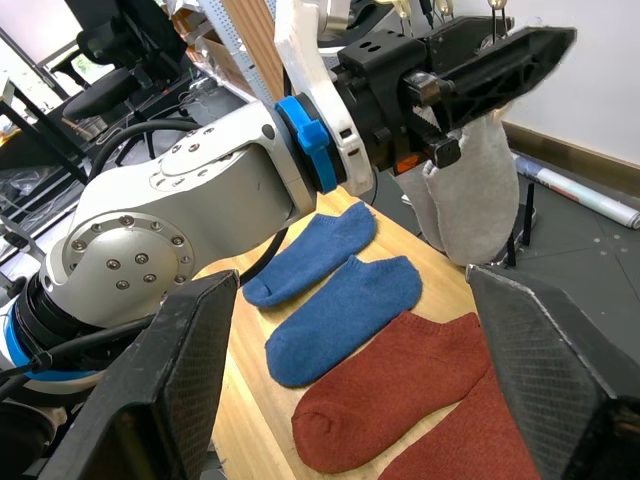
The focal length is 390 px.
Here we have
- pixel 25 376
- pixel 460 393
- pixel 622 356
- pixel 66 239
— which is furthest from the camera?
pixel 460 393

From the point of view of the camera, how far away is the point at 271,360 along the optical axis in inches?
15.37

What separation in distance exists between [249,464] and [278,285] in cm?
18.4

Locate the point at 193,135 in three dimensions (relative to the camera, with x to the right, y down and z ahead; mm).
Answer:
(-59, -47, 180)

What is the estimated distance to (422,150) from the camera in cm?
18.7

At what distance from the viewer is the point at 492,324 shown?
9.3 cm

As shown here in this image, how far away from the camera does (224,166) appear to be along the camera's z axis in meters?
0.160

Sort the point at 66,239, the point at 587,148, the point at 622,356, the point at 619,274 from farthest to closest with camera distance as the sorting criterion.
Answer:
1. the point at 587,148
2. the point at 619,274
3. the point at 66,239
4. the point at 622,356

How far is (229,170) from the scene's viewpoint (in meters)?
0.159

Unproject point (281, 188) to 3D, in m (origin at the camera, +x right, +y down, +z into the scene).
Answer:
(-0.018, -0.023, 0.180)

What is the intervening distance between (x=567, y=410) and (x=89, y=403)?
0.077 metres

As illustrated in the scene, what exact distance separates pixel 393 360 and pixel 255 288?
0.187 m

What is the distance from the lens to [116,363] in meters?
0.064

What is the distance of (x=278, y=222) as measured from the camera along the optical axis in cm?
18.5

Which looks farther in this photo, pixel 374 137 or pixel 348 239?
pixel 348 239

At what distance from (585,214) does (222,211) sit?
3.657ft

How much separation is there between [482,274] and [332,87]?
0.111m

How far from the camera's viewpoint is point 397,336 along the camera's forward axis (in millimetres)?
356

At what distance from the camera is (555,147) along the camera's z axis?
109.5 cm

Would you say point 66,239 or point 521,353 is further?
point 66,239

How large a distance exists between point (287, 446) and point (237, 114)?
0.286m

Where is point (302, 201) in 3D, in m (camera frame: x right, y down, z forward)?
(-0.008, -0.017, 0.183)

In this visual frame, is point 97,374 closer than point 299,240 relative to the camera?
Yes
